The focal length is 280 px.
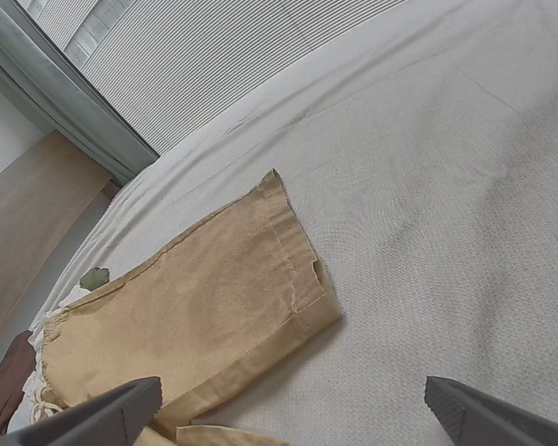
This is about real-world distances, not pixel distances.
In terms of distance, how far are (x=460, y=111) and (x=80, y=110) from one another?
1.44m

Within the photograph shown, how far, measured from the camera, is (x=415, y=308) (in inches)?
5.15

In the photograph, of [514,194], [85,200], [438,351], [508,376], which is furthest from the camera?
[85,200]

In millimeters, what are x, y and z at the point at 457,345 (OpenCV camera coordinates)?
(78, 53, 105)

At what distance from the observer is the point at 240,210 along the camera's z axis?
0.33 m

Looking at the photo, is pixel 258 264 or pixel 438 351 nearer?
pixel 438 351

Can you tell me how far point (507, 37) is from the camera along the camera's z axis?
24.8 centimetres

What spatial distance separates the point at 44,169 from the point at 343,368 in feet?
4.86

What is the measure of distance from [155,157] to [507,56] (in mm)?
1390

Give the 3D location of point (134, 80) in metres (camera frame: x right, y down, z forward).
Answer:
(-0.653, -0.646, 1.147)

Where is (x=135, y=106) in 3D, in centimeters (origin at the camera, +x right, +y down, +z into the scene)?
(-67.9, -55.3, 122.5)

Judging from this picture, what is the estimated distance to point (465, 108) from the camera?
0.21 m

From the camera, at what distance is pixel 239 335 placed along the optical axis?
0.615ft

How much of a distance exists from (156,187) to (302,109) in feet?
1.70

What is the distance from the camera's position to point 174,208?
0.52m

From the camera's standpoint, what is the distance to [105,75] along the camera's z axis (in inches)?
44.66

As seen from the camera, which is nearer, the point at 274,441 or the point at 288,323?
the point at 274,441

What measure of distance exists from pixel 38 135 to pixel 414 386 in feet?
5.76

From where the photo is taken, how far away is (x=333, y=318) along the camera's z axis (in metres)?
0.15

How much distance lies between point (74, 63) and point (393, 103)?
151.4 cm

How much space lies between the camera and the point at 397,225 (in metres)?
0.18

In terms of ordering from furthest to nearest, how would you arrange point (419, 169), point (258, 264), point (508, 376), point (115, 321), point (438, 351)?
1. point (115, 321)
2. point (258, 264)
3. point (419, 169)
4. point (438, 351)
5. point (508, 376)

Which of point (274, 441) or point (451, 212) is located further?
point (451, 212)
